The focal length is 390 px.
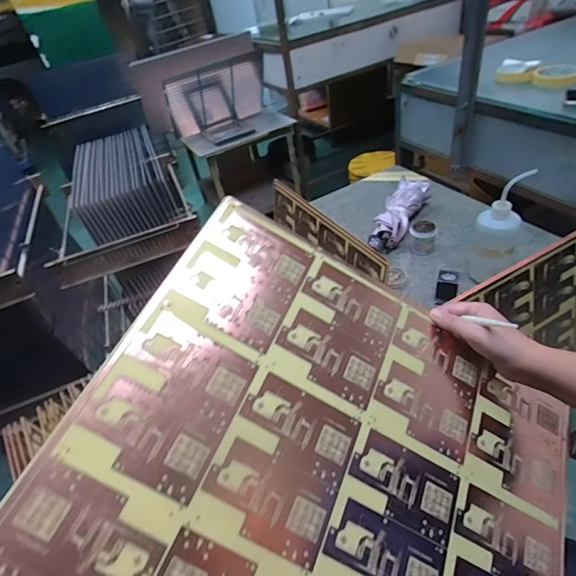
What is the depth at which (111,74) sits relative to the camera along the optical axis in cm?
229.7

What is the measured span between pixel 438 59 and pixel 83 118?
1771 millimetres

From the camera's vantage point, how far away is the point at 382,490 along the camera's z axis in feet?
1.259

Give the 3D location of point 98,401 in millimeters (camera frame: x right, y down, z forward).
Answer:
(-169, 102, 347)

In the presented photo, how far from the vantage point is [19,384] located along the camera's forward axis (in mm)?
1074

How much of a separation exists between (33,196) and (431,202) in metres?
1.298

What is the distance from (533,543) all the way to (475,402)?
14.4 centimetres

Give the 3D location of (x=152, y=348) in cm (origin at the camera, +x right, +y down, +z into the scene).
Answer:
(-13.2, 5.9, 37.9)

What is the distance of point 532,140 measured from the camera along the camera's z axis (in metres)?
0.878

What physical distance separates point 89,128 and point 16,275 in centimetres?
143.4

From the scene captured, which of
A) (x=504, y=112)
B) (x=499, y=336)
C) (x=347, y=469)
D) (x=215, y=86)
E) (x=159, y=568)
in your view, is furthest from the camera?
(x=215, y=86)

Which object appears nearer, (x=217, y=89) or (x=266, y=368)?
(x=266, y=368)

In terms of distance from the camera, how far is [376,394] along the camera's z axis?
42.4 centimetres

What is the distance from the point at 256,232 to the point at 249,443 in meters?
0.231

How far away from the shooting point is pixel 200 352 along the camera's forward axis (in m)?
0.388

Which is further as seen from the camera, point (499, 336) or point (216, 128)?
point (216, 128)

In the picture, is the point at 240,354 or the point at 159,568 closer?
the point at 159,568

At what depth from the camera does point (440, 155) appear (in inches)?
44.13

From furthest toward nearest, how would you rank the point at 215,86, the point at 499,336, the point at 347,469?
the point at 215,86, the point at 499,336, the point at 347,469

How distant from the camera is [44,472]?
316 mm

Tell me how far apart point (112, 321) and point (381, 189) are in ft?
2.960

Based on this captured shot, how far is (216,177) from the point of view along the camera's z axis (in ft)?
5.637

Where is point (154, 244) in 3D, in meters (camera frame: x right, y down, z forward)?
(-0.365, -0.119, 1.068)
